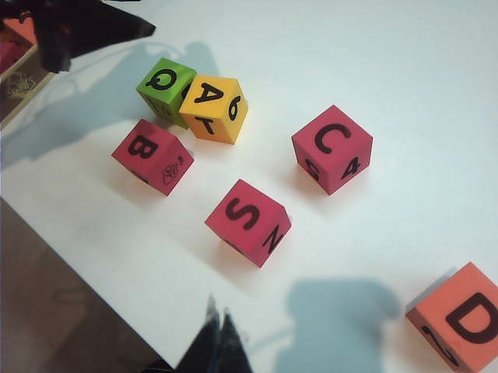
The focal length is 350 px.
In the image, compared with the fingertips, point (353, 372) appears lower.
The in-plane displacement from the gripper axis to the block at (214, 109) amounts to 3.7 cm to the left and 4.0 cm down.
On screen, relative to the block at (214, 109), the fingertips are lower.
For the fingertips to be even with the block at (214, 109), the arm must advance 28.3 cm.
